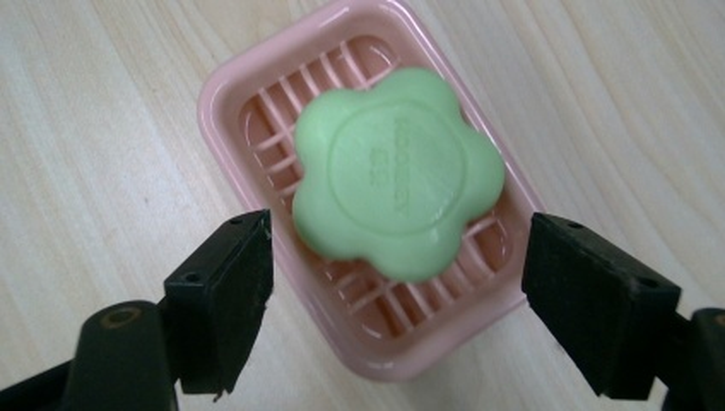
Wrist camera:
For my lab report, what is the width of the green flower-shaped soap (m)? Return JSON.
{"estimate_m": 0.058}
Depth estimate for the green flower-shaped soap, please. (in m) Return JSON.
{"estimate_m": 0.105}
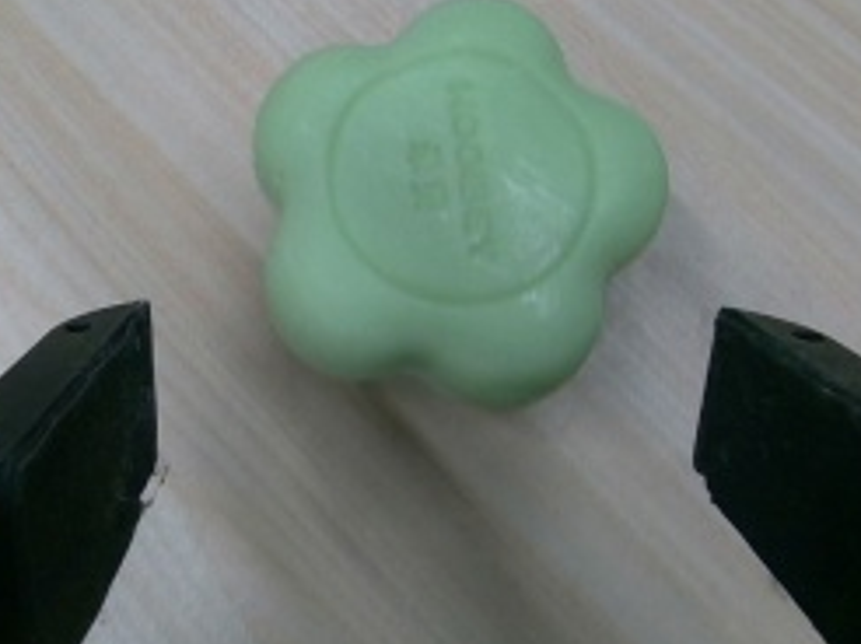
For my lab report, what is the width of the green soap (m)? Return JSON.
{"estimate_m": 0.058}
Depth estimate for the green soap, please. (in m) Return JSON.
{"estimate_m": 0.109}
